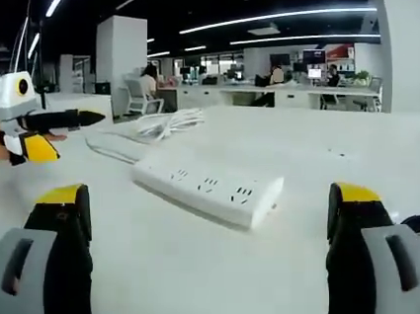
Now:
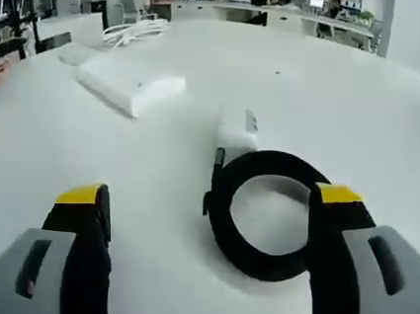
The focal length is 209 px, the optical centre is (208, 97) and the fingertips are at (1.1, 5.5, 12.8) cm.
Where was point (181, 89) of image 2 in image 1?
[280, 190]
